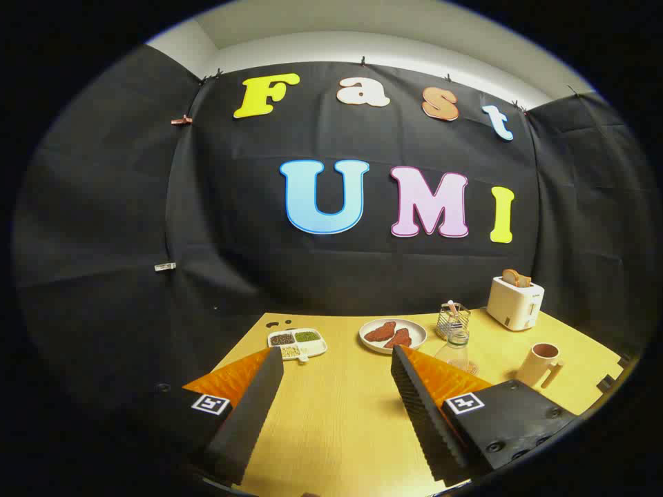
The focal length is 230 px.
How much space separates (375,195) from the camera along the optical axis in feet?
2.588

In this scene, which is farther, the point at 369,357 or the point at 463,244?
the point at 463,244

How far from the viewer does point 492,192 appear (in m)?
0.809

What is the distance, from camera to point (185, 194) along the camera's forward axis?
743 millimetres

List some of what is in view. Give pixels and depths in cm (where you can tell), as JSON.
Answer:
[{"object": "yellow wooden table", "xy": [337, 421], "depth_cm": 27.9}, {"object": "small wire basket", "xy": [452, 318]}, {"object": "white toaster", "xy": [514, 301], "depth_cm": 53.7}, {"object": "white plate", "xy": [392, 335], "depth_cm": 61.4}, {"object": "round wooden coaster", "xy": [471, 367]}, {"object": "cream cup", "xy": [543, 363]}]

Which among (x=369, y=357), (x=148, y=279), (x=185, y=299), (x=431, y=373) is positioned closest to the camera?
(x=431, y=373)

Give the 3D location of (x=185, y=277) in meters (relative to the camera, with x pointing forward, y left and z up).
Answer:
(0.765, 0.588, -0.127)

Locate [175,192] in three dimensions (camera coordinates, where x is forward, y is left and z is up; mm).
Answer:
(734, 638, 266)

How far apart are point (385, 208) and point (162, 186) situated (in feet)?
2.914

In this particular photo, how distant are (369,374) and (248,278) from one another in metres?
0.582

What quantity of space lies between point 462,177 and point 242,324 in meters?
1.153

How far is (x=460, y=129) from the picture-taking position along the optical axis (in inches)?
30.58

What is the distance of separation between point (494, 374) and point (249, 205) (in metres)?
0.949

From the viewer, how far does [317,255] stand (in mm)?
798

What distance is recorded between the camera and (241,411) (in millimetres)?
65

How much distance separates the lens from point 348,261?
80.3 centimetres

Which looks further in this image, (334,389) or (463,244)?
(463,244)

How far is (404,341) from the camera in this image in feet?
1.844
